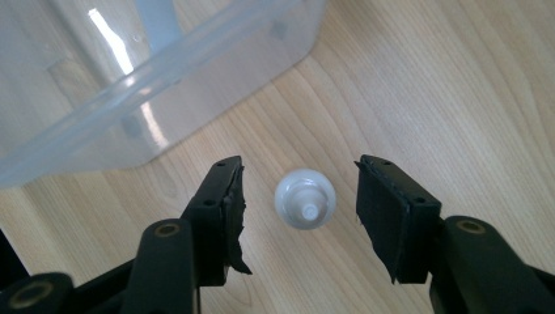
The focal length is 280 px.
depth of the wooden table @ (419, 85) Estimated at 18.7 cm.
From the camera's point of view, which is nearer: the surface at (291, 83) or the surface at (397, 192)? The surface at (397, 192) is closer.
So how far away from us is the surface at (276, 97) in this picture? 19.1 cm or so.
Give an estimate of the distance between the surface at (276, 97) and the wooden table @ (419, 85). I get 9.5 cm.
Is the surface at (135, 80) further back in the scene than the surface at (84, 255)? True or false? False
